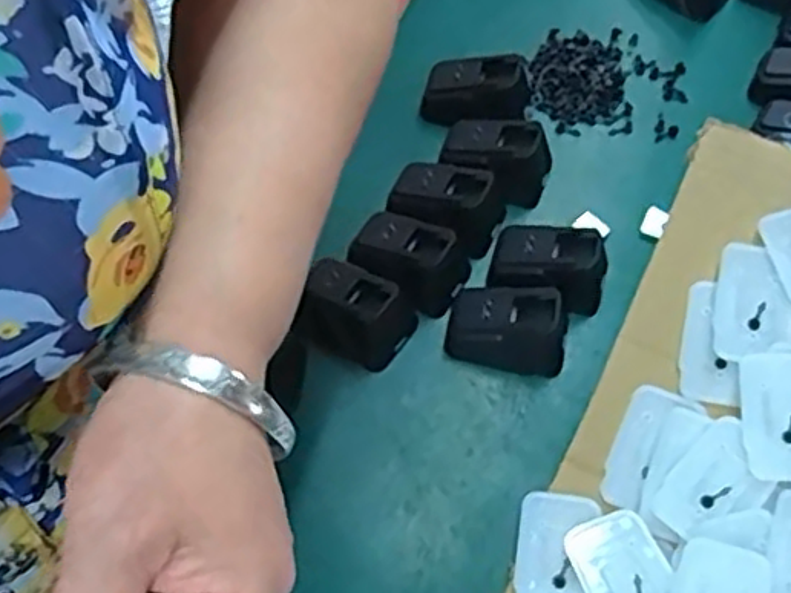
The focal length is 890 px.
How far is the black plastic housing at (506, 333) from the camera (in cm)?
50.8
